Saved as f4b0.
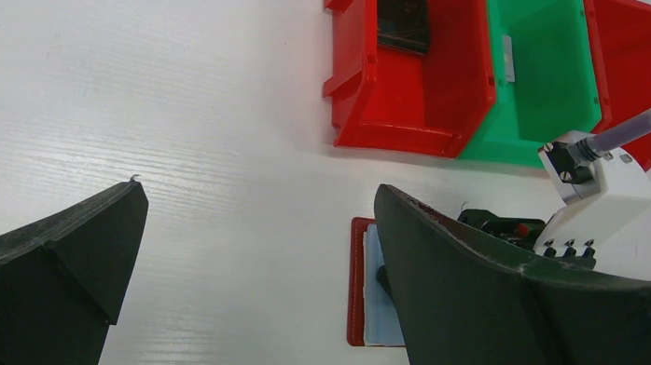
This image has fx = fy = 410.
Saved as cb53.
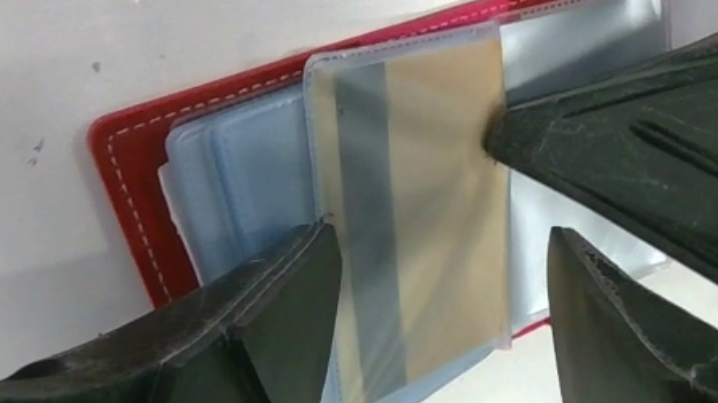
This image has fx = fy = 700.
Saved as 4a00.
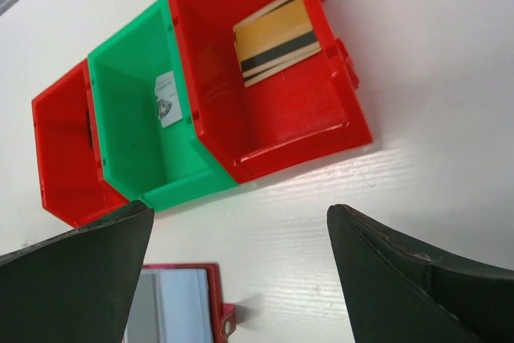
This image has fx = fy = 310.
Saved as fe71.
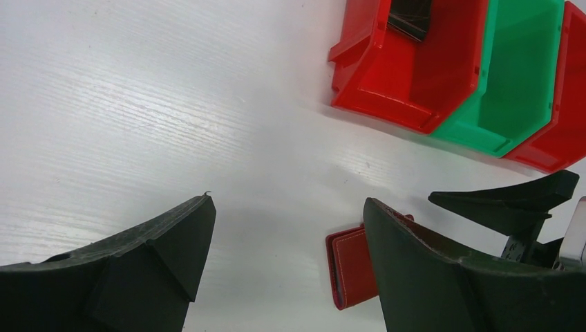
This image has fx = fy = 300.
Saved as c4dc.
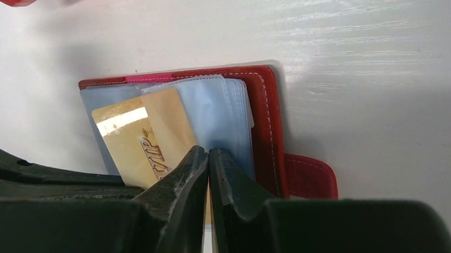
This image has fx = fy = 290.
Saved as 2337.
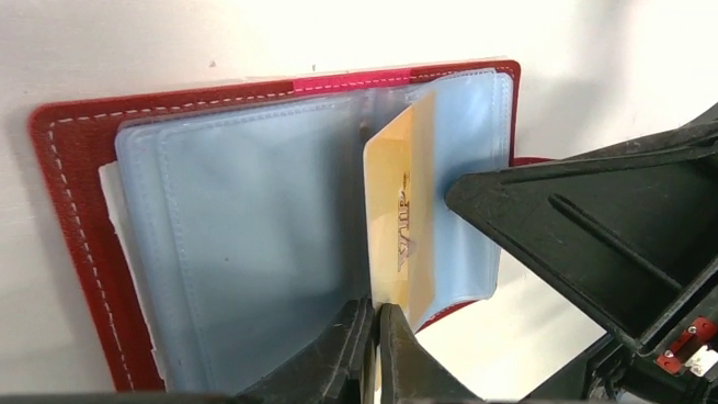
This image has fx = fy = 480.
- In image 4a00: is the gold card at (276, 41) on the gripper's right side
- yes
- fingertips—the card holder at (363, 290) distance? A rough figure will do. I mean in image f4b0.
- 23 cm
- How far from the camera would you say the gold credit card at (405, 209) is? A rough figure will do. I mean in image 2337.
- 15 cm
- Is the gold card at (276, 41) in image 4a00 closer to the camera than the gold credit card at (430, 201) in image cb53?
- no
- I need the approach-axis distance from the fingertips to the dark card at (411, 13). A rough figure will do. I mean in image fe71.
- 25 cm
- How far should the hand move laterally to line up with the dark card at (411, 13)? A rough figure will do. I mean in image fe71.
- right by 12 cm
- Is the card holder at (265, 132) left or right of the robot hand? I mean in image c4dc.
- right
